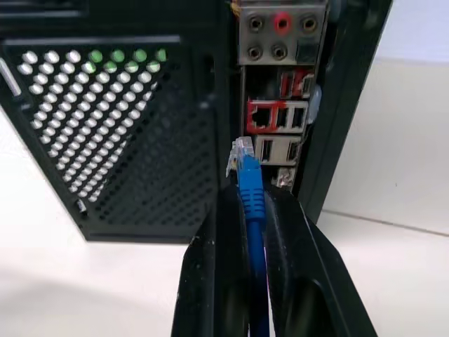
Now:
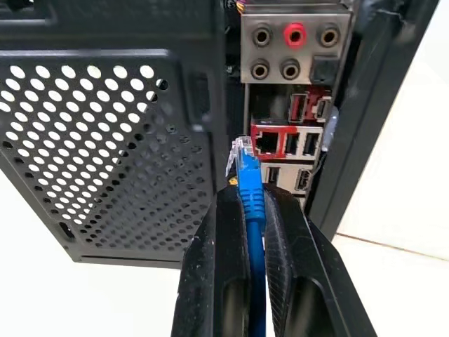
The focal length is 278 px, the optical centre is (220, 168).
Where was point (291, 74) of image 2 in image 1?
[280, 55]
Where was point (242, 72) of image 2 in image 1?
[240, 55]
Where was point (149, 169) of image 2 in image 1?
[161, 145]
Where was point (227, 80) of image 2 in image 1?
[229, 63]
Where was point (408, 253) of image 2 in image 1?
[388, 223]
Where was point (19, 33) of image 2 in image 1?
[58, 24]
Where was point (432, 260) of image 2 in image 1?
[409, 228]
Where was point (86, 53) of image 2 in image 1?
[113, 40]
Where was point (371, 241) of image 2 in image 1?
[356, 214]
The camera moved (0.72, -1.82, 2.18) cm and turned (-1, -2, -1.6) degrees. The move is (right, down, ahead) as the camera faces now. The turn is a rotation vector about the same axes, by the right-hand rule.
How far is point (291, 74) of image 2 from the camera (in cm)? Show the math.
In image 1: (280, 55)
Lens distortion: small
Without the rotation = (280, 55) rotated by (1, 2, 1.6) degrees = (294, 50)
Parallax in y = 50 - 74 = -24 px
Pixels from centre = 50 - 168 = -118 px
Depth = (focal length * move down - pixels from centre * move ahead) / parallax = (278 * (-1.82) - (-118) * 2.18) / (-24) = (-505.96 - (-257.24)) / (-24) = -248.72 / (-24) = 10.4 cm
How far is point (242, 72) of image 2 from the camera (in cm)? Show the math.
In image 1: (240, 55)
Lens distortion: small
Without the rotation = (240, 55) rotated by (1, 2, 1.6) degrees = (253, 50)
Parallax in y = 50 - 72 = -22 px
Pixels from centre = 50 - 168 = -118 px
Depth = (focal length * move down - pixels from centre * move ahead) / parallax = (278 * (-1.82) - (-118) * 2.18) / (-22) = (-505.96 - (-257.24)) / (-22) = -248.72 / (-22) = 11.3 cm
